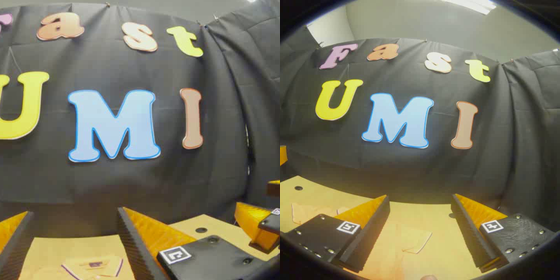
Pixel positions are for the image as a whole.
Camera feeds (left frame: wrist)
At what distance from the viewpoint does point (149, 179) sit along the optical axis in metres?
0.733

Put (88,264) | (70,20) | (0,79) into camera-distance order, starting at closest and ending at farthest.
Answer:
(88,264)
(0,79)
(70,20)

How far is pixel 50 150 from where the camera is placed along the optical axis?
0.594 meters

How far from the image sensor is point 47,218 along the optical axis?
1.877ft

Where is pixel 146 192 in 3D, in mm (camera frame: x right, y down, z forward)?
(41, 251, 743)

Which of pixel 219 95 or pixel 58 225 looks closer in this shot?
pixel 58 225

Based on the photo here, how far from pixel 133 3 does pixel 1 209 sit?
1478mm

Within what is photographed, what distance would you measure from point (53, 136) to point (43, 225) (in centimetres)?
42.0

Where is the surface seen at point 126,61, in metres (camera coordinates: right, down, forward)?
(-0.036, -0.388, 0.719)

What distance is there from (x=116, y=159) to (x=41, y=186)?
31.6cm

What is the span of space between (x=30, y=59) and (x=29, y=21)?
0.293m

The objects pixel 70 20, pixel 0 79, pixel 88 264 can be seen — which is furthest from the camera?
pixel 70 20

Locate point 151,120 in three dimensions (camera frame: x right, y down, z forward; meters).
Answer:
(0.048, -0.088, 0.730)

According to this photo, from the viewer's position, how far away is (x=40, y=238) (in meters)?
0.535

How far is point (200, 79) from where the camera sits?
2.672ft

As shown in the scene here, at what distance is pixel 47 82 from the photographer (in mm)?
593

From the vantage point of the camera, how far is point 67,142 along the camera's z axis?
2.037 feet

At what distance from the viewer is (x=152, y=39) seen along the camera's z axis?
759mm

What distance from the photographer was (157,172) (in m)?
0.744

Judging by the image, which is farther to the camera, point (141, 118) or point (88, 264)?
point (141, 118)

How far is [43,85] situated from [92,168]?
1.387ft

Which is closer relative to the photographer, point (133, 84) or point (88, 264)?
point (88, 264)

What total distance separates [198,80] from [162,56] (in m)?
0.216
